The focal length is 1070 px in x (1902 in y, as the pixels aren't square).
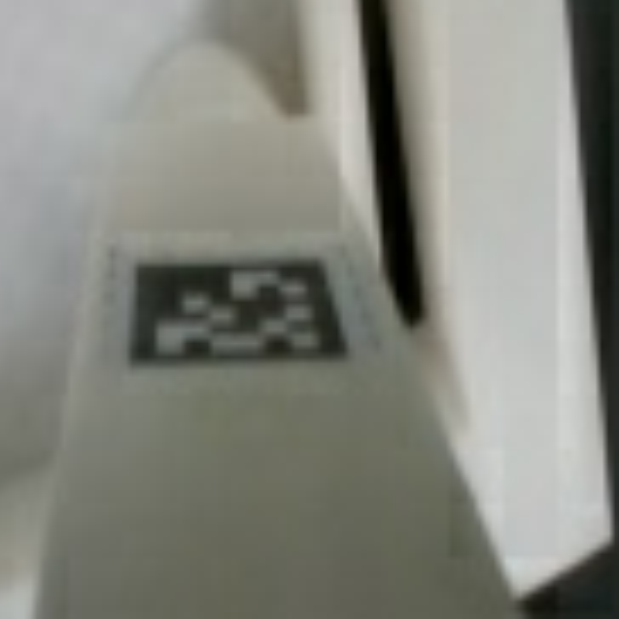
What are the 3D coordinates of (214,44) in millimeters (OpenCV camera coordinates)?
(-16, -25, 179)

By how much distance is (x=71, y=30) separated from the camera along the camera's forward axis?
0.573 ft

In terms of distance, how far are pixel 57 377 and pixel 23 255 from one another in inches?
0.54

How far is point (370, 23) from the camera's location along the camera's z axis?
170mm

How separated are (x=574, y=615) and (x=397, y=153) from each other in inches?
2.80

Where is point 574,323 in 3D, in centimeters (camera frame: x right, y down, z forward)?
(4.0, 0.1, 17.1)

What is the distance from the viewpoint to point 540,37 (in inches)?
6.36

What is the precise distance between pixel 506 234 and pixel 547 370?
1.5 centimetres

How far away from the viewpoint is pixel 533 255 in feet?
0.55

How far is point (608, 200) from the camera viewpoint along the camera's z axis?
19.8cm

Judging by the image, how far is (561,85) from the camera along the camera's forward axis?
0.536ft

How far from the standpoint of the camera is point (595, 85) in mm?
194

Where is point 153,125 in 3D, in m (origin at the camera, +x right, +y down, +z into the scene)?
(-0.026, -0.017, 0.179)

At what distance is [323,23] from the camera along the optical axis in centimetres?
15.8

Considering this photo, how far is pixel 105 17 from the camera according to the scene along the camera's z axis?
0.17 metres
